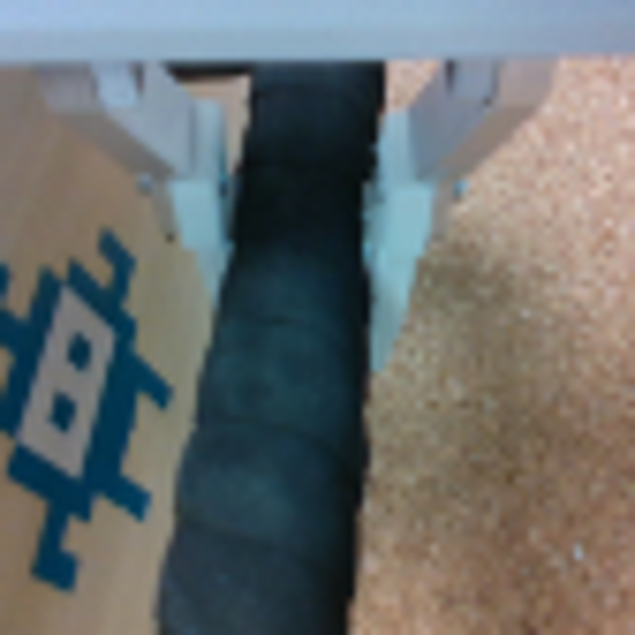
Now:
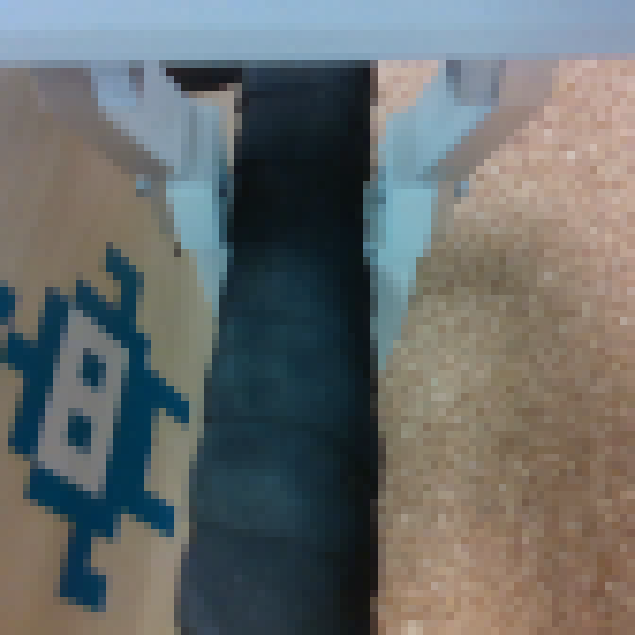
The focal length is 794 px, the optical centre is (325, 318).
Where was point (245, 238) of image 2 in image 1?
moved
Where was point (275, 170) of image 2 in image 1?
moved
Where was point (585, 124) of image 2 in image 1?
out of view
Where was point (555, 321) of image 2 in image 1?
out of view
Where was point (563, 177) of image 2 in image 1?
out of view
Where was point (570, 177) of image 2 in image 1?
out of view
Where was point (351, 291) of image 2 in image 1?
moved
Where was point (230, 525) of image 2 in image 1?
moved
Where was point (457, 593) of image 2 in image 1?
out of view
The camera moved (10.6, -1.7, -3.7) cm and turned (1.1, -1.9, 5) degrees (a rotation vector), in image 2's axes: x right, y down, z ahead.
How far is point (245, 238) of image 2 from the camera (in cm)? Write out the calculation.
Match in image 1: it moved, so can't triangulate
Depth by eye ≈ 15.8 cm
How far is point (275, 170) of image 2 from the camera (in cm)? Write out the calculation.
Match in image 1: it moved, so can't triangulate
Depth by eye ≈ 16.3 cm
